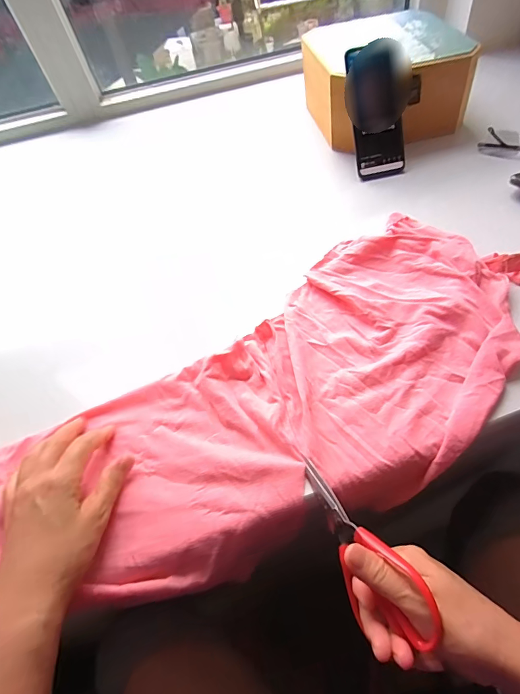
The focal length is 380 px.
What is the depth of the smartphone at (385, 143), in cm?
56.7
